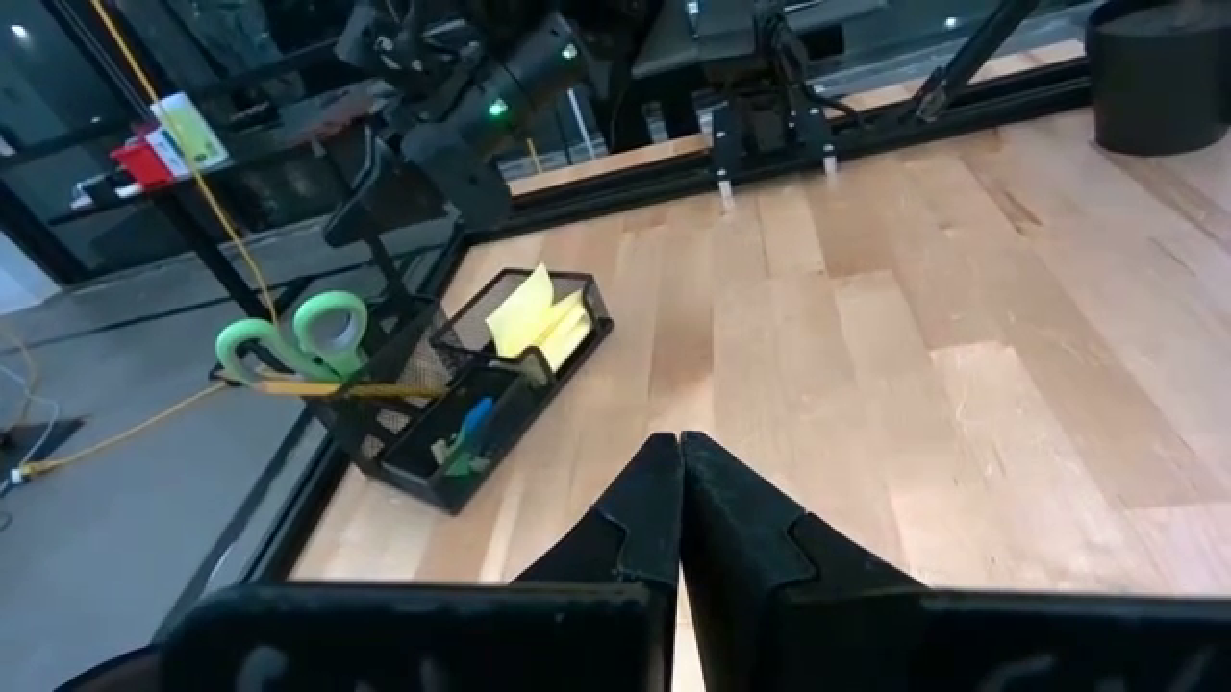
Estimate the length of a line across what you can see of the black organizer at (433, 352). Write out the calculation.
Physical size ≈ 13.6 cm
Edge pixels: (387, 299), (532, 420)
Size in pixels = √((532 - 387)² + (420 - 299)²) = 189 px
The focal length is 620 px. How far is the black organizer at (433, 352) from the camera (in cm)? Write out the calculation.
Distance from the camera = focal length × physical size / size in pixels = 620 × 13.6 / 189 = 44.6 cm
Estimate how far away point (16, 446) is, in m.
2.60
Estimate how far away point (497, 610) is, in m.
0.03
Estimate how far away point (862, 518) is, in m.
0.33
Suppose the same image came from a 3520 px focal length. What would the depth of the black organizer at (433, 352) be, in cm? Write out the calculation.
Distance from the camera = focal length × physical size / size in pixels = 3520 × 13.6 / 189 = 253.3 cm
